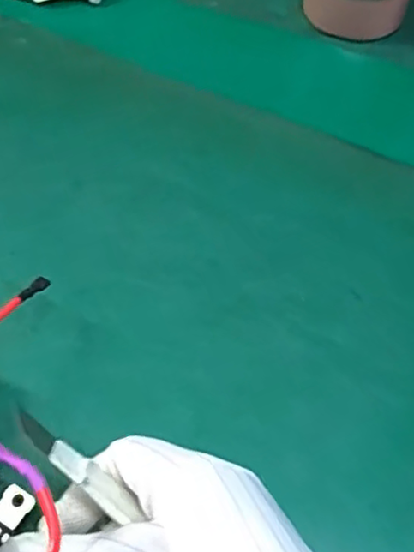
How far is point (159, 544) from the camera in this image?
0.221 metres

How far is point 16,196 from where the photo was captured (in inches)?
17.56

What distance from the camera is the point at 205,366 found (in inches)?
14.51

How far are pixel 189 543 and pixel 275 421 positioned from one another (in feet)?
0.459

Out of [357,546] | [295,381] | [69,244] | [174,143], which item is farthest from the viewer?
[174,143]

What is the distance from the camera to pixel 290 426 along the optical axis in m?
0.349

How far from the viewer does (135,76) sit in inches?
20.30

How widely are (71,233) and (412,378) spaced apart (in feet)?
0.770

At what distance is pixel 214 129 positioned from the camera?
487 millimetres

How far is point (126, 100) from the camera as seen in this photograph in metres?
0.499

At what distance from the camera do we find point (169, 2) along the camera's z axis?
57.7 centimetres

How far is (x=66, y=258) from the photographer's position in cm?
41.6

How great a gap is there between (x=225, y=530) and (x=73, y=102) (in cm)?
37.0

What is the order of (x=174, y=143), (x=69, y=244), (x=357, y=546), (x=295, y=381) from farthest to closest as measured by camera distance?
(x=174, y=143) > (x=69, y=244) > (x=295, y=381) > (x=357, y=546)

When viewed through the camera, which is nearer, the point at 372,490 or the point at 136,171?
the point at 372,490

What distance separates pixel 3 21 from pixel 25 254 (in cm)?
24.2

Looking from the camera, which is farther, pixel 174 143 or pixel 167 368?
pixel 174 143

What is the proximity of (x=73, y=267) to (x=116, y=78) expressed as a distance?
18.1 cm

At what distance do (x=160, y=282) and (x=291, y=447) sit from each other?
0.131m

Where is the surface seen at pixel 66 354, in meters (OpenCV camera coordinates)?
(-0.082, 0.046, 0.372)

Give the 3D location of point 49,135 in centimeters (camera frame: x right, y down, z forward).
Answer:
(-11.7, -10.3, 47.6)

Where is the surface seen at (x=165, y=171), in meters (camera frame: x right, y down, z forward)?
(-0.030, -0.074, 0.462)

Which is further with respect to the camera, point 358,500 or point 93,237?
point 93,237
